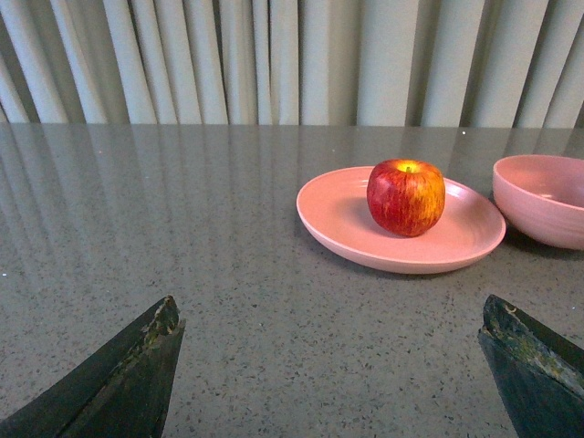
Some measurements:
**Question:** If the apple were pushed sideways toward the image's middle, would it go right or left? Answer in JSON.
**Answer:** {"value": "left"}

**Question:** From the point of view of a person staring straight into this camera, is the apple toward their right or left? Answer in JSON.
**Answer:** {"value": "left"}

